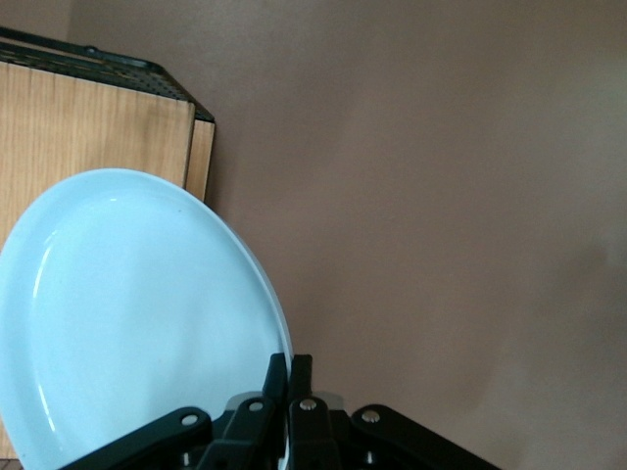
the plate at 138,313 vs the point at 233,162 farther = point at 233,162
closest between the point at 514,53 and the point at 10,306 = point at 10,306
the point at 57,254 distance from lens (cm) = 16.8
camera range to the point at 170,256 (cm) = 15.7
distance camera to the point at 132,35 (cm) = 38.1
